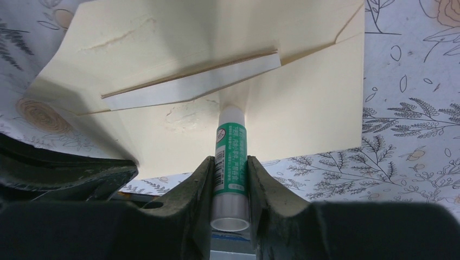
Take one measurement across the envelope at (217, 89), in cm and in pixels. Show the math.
True span ~ 23.4 cm
Edges: (28, 89), (362, 89)
Span in the image = 362 - 28 = 334 px
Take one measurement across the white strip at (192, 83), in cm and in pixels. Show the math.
True span ~ 1.6 cm
Edges: (190, 75), (196, 97)
Span in the image = sqrt((196 - 190)**2 + (97 - 75)**2) = 23 px
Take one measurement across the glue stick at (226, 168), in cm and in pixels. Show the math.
True span ~ 1.7 cm
Edges: (215, 168), (246, 168)
Span in the image = 246 - 215 = 31 px
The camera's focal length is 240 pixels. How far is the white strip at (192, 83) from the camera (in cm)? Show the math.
Distance = focal length * true span / span in the image = 240 * 1.6 / 23 = 16.7 cm
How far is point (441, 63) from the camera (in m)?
0.135
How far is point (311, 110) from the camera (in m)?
0.166
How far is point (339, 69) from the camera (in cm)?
14.2
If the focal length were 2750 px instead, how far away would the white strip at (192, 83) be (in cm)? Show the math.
Distance = focal length * true span / span in the image = 2750 * 1.6 / 23 = 191.3 cm
